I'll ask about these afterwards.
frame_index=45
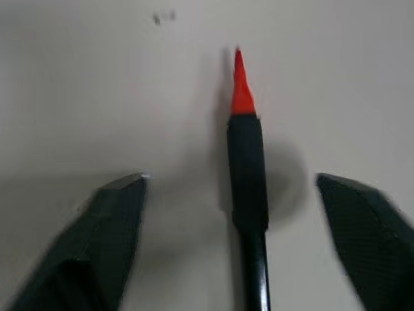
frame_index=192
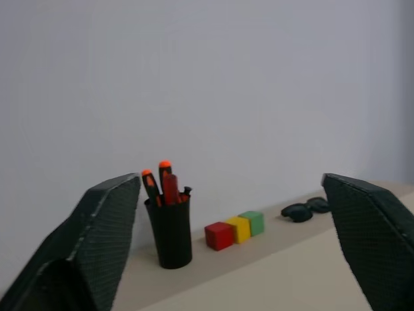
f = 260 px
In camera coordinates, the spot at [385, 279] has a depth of 6.6 centimetres.
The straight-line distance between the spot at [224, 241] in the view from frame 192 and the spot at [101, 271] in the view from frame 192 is 47.9 centimetres.
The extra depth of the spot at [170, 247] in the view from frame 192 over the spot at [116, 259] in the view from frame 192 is 38.5 centimetres.
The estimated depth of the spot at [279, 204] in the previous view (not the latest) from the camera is 11.4 centimetres.
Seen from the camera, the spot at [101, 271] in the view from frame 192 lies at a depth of 6.7 centimetres.
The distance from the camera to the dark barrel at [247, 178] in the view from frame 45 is 10.4 centimetres.
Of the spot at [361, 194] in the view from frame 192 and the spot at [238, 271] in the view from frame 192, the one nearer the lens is the spot at [361, 194] in the view from frame 192.
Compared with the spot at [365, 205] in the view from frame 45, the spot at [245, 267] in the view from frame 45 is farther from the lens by 3.2 centimetres.
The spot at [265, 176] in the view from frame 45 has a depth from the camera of 11.5 centimetres.
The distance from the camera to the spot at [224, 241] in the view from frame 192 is 52.0 centimetres.
